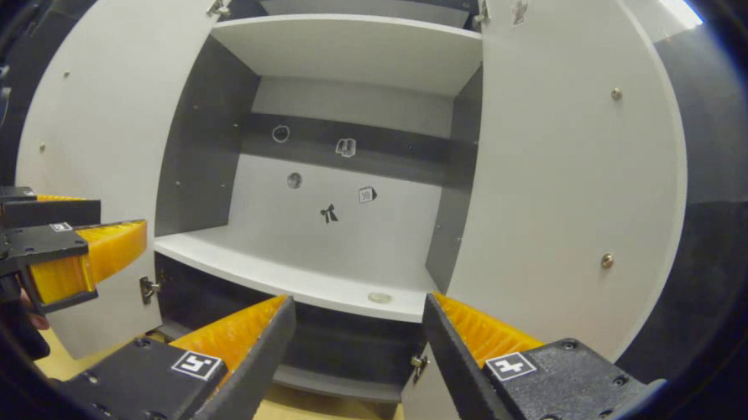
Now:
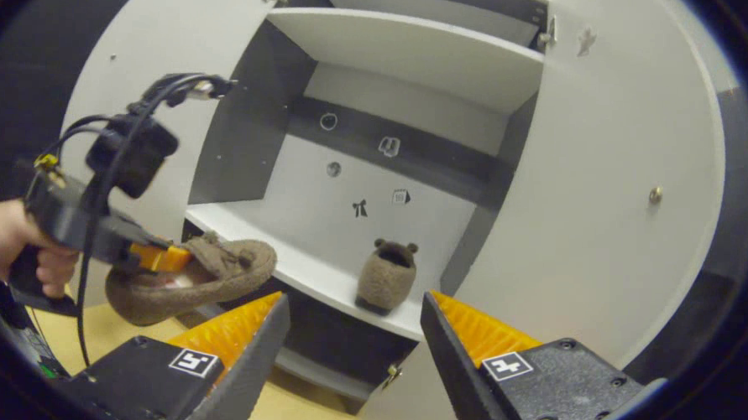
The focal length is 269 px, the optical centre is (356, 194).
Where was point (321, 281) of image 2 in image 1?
[315, 287]
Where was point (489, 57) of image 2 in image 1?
[430, 43]
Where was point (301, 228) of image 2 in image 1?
[274, 245]
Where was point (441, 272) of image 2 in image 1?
[424, 259]
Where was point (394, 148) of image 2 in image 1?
[350, 149]
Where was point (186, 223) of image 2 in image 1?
[157, 255]
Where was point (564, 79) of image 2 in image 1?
[504, 52]
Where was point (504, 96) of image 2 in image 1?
[448, 81]
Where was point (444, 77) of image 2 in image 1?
[387, 71]
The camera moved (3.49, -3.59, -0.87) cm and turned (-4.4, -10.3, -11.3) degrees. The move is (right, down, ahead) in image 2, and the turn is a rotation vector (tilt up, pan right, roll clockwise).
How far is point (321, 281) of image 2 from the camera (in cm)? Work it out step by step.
Match in image 1: (315, 287)
Lens distortion: too large to triangulate
Depth: about 39.2 cm
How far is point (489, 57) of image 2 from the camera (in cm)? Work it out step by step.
Match in image 1: (430, 43)
Lens distortion: too large to triangulate
Depth: about 30.6 cm
